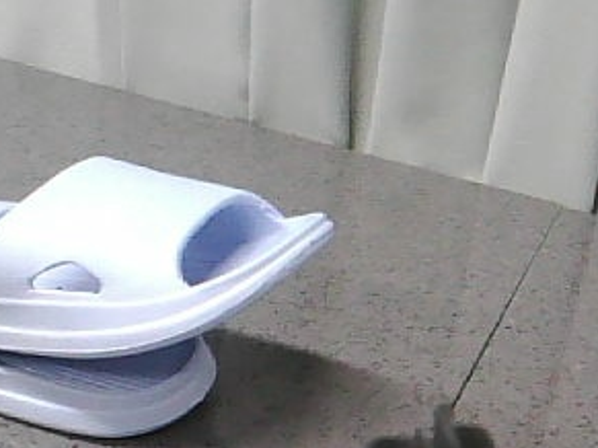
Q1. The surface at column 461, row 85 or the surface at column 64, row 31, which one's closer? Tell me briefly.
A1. The surface at column 461, row 85 is closest.

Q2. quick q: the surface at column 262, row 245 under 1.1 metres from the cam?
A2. yes

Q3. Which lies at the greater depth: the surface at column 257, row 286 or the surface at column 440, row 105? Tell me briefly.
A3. The surface at column 440, row 105 is deeper.

